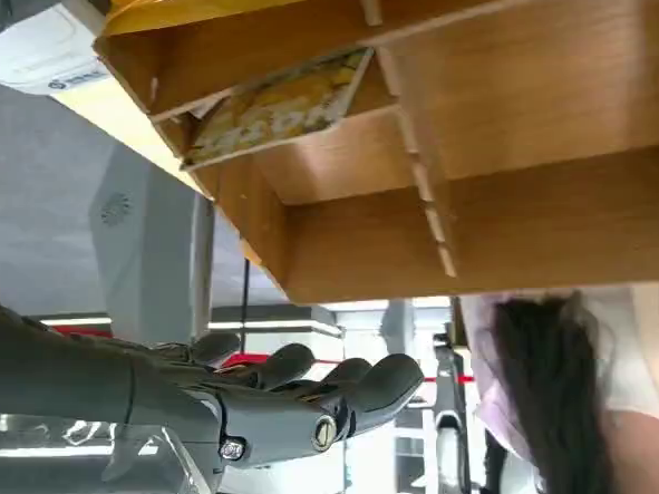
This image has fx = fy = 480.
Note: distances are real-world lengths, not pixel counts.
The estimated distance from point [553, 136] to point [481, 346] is 0.67 m.
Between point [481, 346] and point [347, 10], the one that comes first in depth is point [347, 10].
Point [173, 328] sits 1.14 m from the camera.
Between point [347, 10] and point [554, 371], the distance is 0.75 m.
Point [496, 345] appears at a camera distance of 0.81 m.
